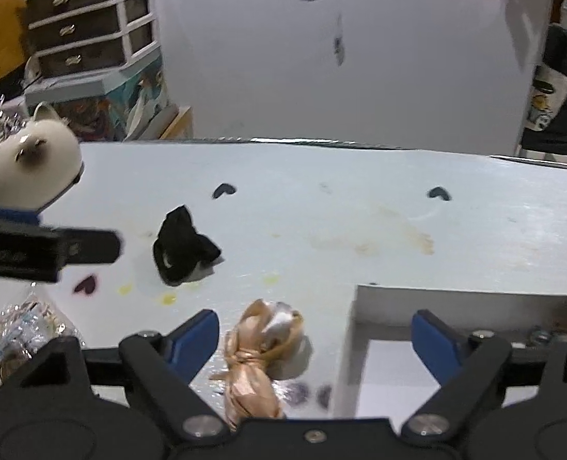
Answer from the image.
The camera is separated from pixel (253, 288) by 35 cm.
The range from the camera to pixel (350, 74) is 103 cm.
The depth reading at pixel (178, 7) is 98 cm.
